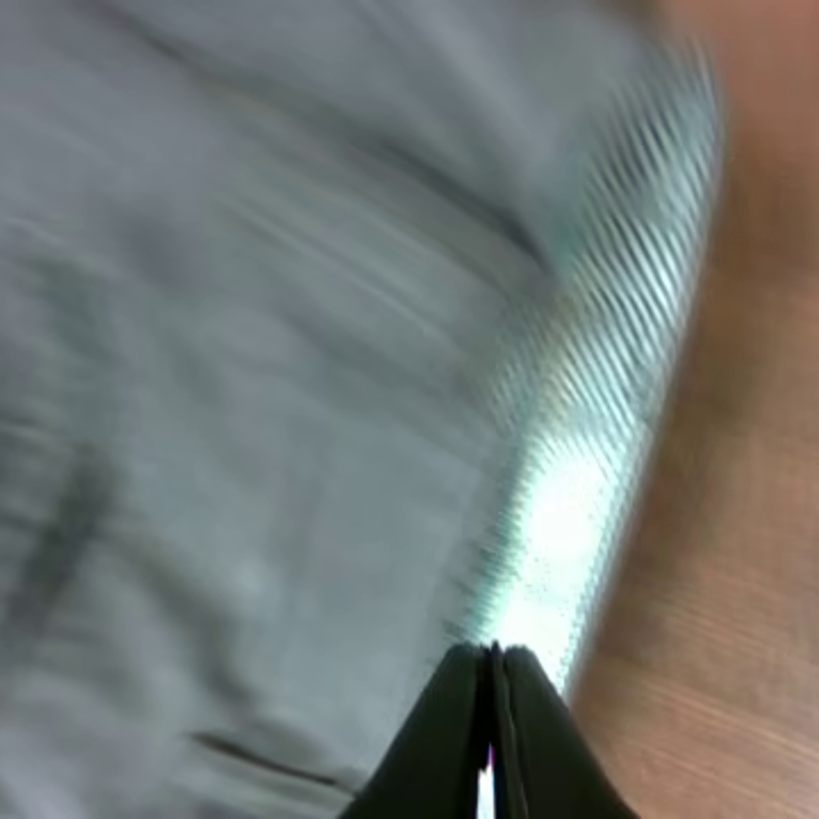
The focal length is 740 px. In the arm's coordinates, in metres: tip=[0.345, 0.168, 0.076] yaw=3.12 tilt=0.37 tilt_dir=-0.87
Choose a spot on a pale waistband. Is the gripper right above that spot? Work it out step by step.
Pale waistband: at (588, 458)
Spot straight below the gripper: (578, 499)
Offset right in the image ≈ 0.003 m
Offset up in the image ≈ 0.011 m
Image right, in the arm's axes = (cos(yaw), sin(yaw)) = (cos(3.12), sin(3.12)) = (-1.000, 0.022)
Image up, in the arm's axes = (-sin(yaw), cos(yaw)) = (-0.022, -1.000)
Move = offset right * image right + offset up * image up = 0.003 * (-1.000, 0.022) + 0.011 * (-0.022, -1.000) = (-0.003, -0.011) m
Goal = tip + move = (0.345, 0.168) + (-0.003, -0.011) = (0.342, 0.157) m
Length of the move = sqrt((-0.003)^2 + (-0.011)^2) = 0.011 m
Lined up (within 0.02 m)? 0.011 < 0.02, so yes
